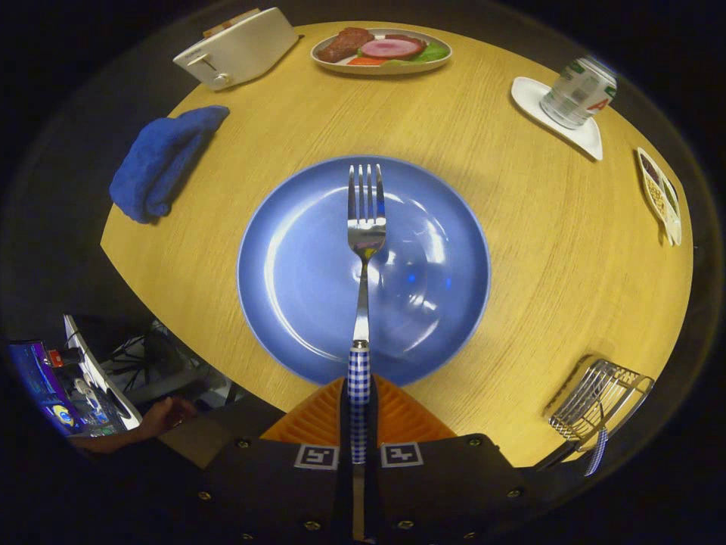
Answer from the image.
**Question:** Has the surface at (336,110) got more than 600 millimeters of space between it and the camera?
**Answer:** No

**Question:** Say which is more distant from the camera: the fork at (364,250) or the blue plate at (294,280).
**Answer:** I'd go with the blue plate.

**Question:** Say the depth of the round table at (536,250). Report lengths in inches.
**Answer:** I'd say 7 inches.

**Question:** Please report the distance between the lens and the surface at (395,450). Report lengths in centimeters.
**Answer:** The camera is 6 centimeters from the surface at (395,450).

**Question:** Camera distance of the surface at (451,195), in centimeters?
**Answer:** About 17 centimeters.

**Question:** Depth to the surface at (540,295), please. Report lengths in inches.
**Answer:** Somewhere near 7 inches.

